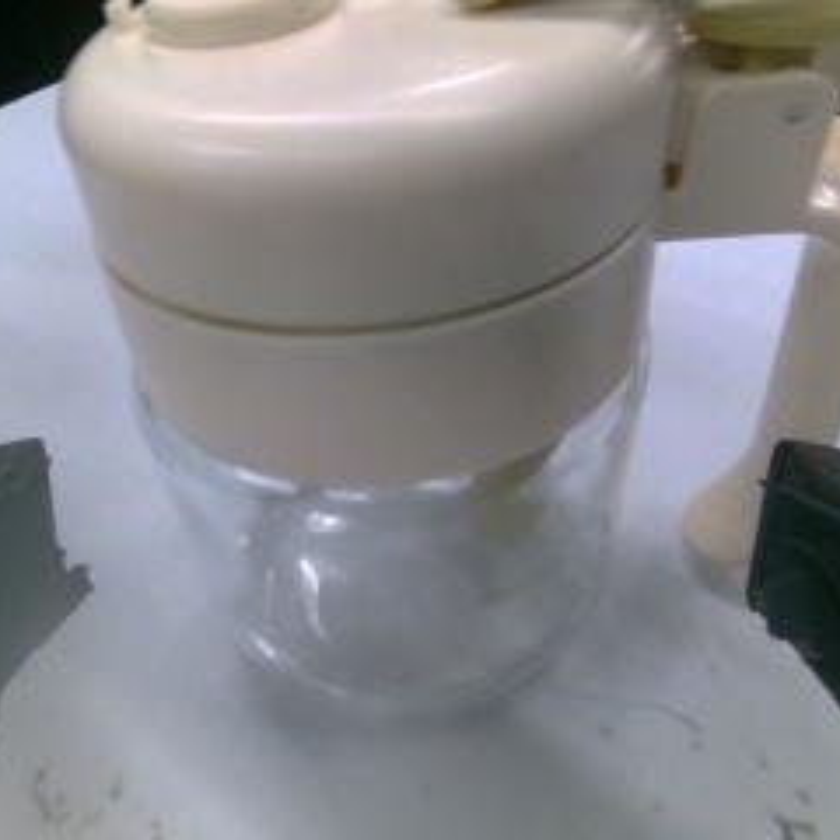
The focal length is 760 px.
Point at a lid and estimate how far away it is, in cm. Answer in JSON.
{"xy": [362, 162], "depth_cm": 7.1}
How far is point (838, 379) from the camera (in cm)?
12.1
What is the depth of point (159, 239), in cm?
8.2
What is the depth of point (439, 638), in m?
0.16
